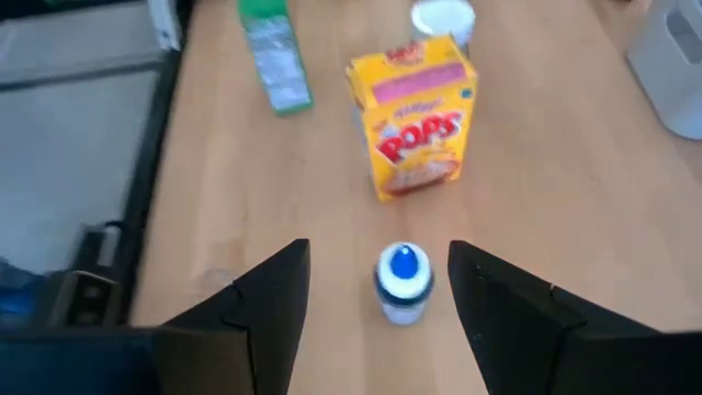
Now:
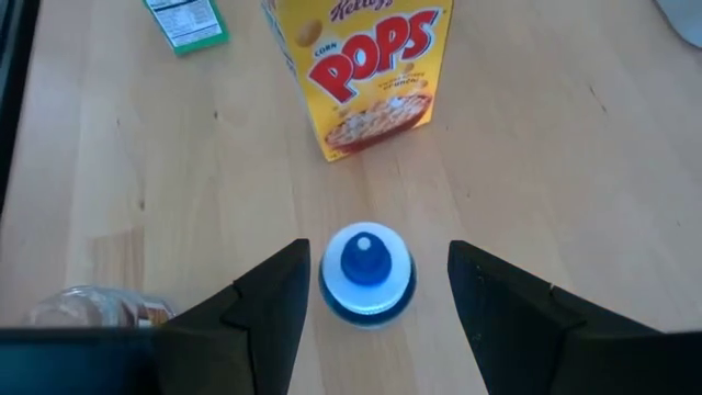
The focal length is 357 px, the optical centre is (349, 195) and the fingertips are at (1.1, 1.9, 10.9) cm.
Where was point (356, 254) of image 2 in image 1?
[400, 256]
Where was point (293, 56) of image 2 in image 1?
[368, 137]
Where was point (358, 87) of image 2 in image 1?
[407, 154]
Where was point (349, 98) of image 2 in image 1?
[400, 161]
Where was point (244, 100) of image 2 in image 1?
[321, 151]
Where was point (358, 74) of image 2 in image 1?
[407, 147]
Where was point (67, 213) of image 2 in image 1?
[195, 223]
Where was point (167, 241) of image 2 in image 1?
[261, 248]
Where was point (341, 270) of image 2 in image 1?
[389, 267]
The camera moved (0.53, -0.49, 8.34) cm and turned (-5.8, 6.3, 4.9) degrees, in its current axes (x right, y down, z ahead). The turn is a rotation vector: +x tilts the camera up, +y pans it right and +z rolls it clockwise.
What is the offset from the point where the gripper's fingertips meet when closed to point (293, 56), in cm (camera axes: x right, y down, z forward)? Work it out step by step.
Match in image 1: (368, 137)
Lens distortion: small
Without the rotation = (368, 137) rotated by (5.8, -6.3, -4.9) degrees = (322, 99)
Parallax in y = 99 − 56 = 43 px
Pixels from centre = 99 − 195 = -96 px
Depth = (focal length × move down − pixels from centre × move ahead) / parallax = (357 × (-0.49) − (-96) × 8.34) / 43 = (-174.93 − (-800.64)) / 43 = 625.71 / 43 = 14.6 cm
Right of the camera = (x − centre x) × depth / focal length = (293 − 349) × 14.6 / 357 = -2.3 cm
Down from the camera = (y − centre y) × depth / focal length = (56 − 195) × 14.6 / 357 = -5.7 cm
From the fingertips = (right, down, depth) − fingertips = (-2.3, -5.7, 14.6) − (1.1, 1.9, 10.9) = (-3.4, -7.6, 3.7) cm
Between the fingers? no
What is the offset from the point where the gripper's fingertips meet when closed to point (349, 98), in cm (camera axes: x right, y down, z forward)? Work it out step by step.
Match in image 1: (400, 161)
Lens distortion: small
Without the rotation = (400, 161) rotated by (5.8, -6.3, -4.9) degrees = (356, 122)
Parallax in y = 122 − 98 = 24 px
Pixels from centre = 122 − 195 = -73 px
Depth = (focal length × move down − pixels from centre × move ahead) / parallax = (357 × (-0.49) − (-73) × 8.34) / 24 = (-174.93 − (-608.82)) / 24 = 433.89 / 24 = 18.1 cm
Right of the camera = (x − centre x) × depth / focal length = (349 − 349) × 18.1 / 357 = 0.0 cm
Down from the camera = (y − centre y) × depth / focal length = (98 − 195) × 18.1 / 357 = -4.9 cm
From the fingertips = (right, down, depth) − fingertips = (0.0, -4.9, 18.1) − (1.1, 1.9, 10.9) = (-1.1, -6.8, 7.2) cm
Between the fingers? no
